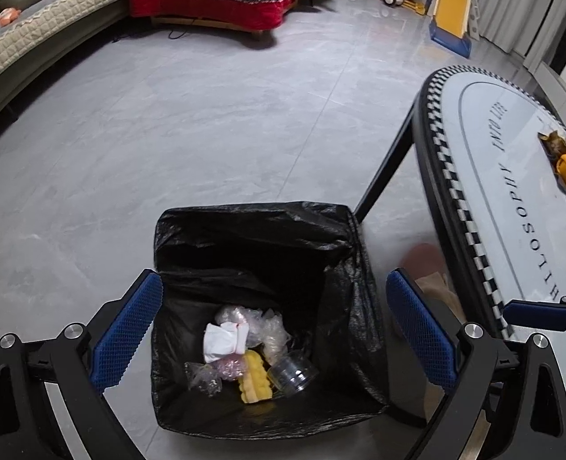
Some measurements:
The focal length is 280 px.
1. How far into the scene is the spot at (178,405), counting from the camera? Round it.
32cm.
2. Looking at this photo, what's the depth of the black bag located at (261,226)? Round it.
42cm.
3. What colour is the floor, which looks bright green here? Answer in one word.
Grey
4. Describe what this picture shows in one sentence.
Two gripper fingers with blue pads are over an open bin lined with a black bag holding some rubbish, on a grey floor beside a table with a checkered edge.
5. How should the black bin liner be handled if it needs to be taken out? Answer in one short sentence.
Gather its open edges together and lift it slowly so that nothing spills and the thin plastic doesn't tear.
